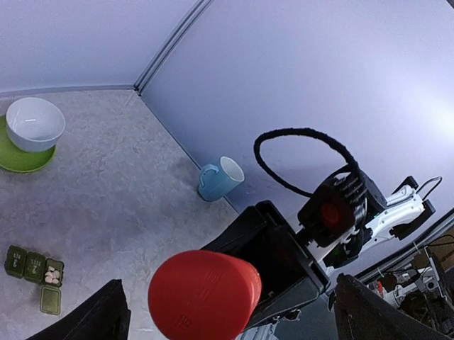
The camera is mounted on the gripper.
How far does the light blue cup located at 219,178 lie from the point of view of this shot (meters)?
0.614 meters

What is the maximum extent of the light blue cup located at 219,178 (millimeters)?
130 millimeters

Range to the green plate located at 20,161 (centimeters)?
34.4 centimeters

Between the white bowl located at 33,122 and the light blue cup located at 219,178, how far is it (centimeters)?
44.0 centimeters

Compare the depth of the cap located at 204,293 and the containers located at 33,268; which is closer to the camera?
The cap

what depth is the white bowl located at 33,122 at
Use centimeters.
37.5 centimeters

